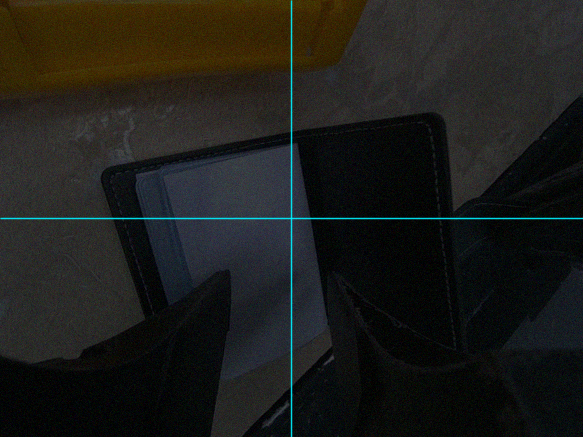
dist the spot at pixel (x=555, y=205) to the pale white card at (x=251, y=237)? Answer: 0.115 meters
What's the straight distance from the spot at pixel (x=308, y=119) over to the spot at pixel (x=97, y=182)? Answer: 0.098 meters
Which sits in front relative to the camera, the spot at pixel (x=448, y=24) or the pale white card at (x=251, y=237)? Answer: the pale white card at (x=251, y=237)
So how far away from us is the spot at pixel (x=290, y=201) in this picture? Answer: 0.163 meters
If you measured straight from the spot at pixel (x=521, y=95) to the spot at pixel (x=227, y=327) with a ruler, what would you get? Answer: 0.257 meters
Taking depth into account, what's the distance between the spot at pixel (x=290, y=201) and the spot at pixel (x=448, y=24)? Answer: 0.151 meters
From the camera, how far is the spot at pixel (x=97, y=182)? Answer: 0.135 meters
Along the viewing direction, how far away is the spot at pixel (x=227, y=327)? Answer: 0.135 meters
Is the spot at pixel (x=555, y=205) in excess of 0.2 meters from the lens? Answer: no
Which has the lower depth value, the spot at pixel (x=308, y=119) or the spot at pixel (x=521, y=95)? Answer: the spot at pixel (x=308, y=119)
